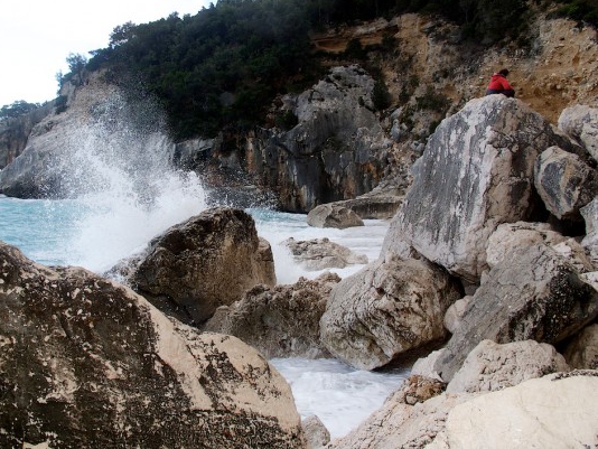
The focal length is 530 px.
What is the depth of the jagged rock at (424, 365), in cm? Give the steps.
Opposite edges: (409, 375), (439, 375)
Actual size ≈ 23.5 cm
Size in the image = 439 − 409 = 30 px
Depth = focal length × actual size / size in the image = 530 × 23.5 / 30 = 415.2 cm
